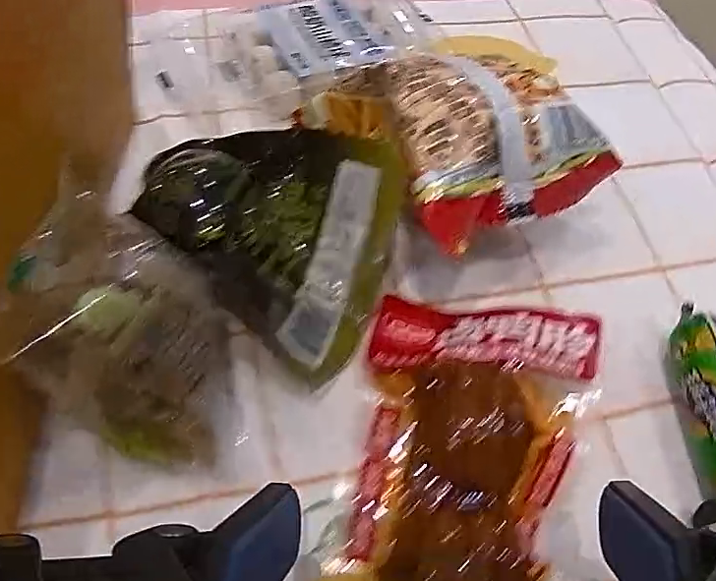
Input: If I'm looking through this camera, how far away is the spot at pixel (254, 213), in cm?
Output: About 21.1 centimetres.
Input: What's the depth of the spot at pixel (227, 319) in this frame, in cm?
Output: I'd estimate 19.1 centimetres.
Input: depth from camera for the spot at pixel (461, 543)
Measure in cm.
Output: Somewhere near 16.3 centimetres.
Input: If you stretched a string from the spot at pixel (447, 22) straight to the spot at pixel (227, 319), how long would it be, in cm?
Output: roughly 19.5 centimetres
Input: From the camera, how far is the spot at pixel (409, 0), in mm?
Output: 325 millimetres, roughly.
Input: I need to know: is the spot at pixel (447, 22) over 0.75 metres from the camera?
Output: no
